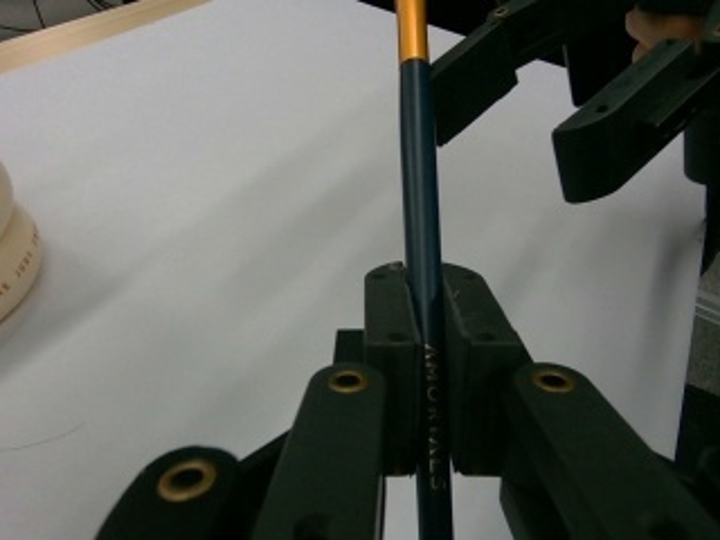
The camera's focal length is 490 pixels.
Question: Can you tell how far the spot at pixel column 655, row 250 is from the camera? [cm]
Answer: around 30.9 centimetres

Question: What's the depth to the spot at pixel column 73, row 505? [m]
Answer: around 0.180 metres

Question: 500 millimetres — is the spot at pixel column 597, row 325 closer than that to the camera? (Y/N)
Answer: Y

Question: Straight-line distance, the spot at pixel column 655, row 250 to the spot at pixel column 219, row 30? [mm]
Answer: around 419 millimetres

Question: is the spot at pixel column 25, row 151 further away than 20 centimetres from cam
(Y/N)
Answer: Y

